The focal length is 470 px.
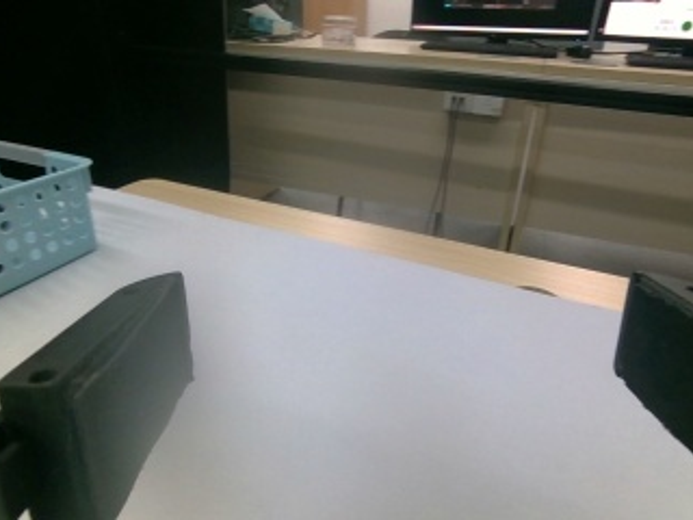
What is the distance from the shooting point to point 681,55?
4.324 feet

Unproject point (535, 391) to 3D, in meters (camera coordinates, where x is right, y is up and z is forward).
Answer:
(0.119, -0.082, 0.292)

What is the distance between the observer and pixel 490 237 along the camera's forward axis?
188.0 centimetres

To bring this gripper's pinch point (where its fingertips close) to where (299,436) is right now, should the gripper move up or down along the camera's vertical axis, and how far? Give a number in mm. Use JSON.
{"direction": "down", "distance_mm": 92}

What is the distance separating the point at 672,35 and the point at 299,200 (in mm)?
1485

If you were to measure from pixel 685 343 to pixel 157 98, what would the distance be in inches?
55.56

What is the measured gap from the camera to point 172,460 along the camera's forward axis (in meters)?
0.248

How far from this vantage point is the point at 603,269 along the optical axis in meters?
1.683

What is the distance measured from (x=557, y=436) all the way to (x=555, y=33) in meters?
1.573

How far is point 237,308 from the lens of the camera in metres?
0.365

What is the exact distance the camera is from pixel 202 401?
0.931 ft

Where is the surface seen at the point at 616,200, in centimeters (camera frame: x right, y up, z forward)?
(77.4, 17.1, 132.0)

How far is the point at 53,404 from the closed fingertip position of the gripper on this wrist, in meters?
0.073

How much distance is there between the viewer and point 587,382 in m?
0.298

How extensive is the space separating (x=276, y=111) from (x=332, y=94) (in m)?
0.218

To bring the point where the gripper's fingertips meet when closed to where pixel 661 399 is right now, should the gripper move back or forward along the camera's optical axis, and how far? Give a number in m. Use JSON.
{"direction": "back", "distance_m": 0.032}

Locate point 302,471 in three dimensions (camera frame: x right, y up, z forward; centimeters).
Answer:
(-2.3, -10.9, 24.3)

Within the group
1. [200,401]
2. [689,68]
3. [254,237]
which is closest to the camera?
[200,401]

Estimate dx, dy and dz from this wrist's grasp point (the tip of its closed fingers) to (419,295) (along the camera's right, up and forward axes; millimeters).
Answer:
(47, -23, 269)

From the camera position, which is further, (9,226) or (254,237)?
(254,237)

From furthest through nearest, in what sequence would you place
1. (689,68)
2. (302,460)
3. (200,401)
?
(689,68)
(200,401)
(302,460)

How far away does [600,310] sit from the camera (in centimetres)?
36.5

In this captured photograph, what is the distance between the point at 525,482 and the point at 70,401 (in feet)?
0.787

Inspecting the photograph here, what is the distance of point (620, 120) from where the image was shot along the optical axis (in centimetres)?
122.9

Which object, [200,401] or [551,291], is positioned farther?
[551,291]

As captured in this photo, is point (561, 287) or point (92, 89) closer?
point (561, 287)

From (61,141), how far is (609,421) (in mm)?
1291
